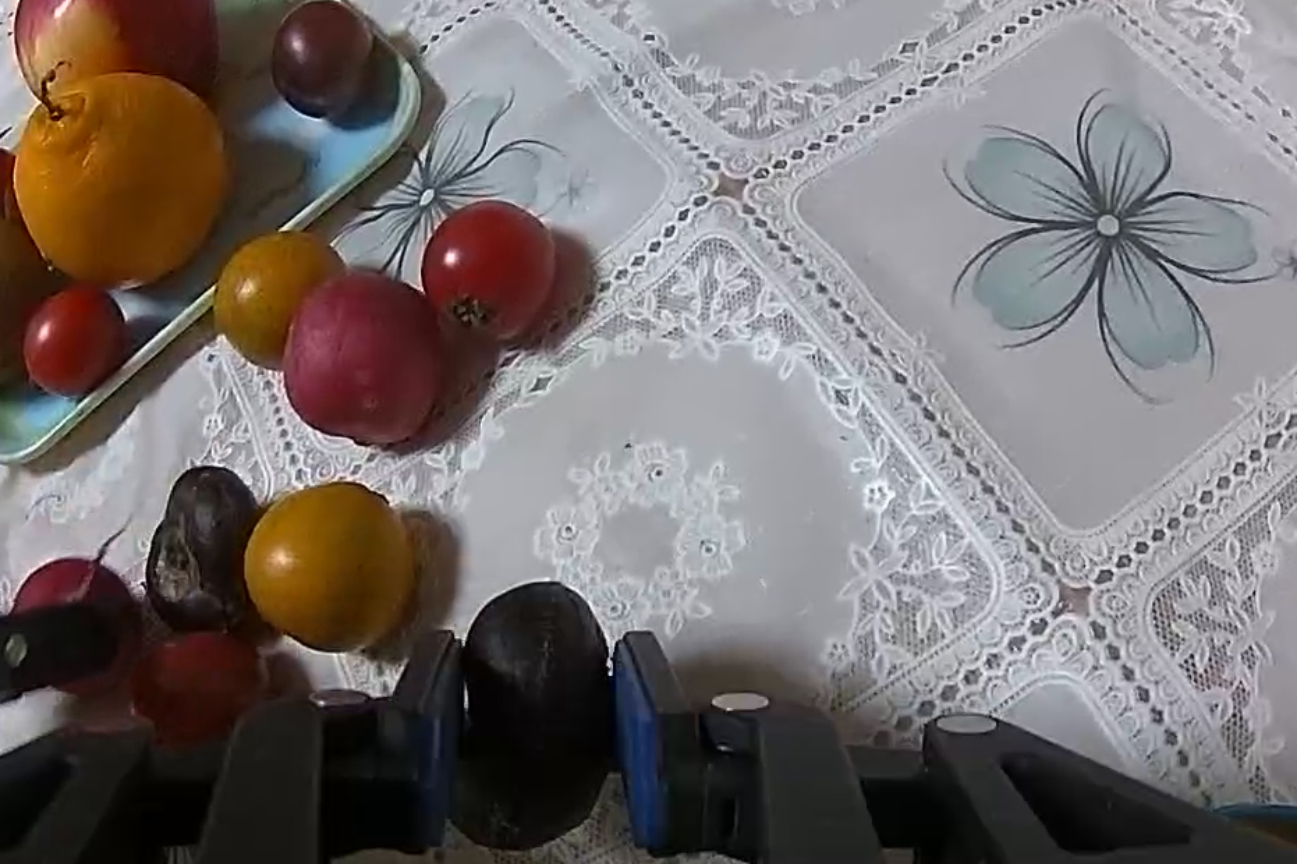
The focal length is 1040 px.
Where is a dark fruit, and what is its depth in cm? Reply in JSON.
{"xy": [532, 711], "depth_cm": 13.1}
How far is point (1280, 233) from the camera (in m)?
0.201
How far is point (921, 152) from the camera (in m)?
0.240
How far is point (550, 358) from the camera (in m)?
0.251
